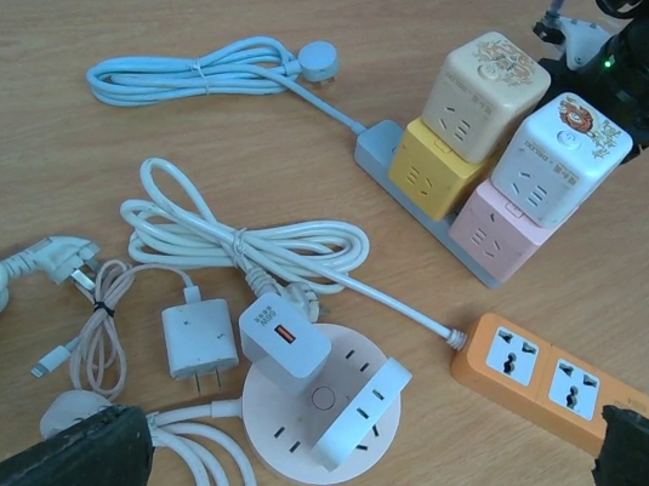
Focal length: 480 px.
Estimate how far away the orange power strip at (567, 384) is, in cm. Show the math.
Actual size ~ 5.5 cm
Edges: (544, 427), (581, 360)
Size in the image = sqrt((581 - 544)**2 + (427 - 360)**2) = 77 px
Distance = focal length * actual size / size in the image = 480 * 5.5 / 77 = 34.3 cm
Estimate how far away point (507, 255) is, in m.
0.339
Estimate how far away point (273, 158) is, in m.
0.410
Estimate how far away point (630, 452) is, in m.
0.081
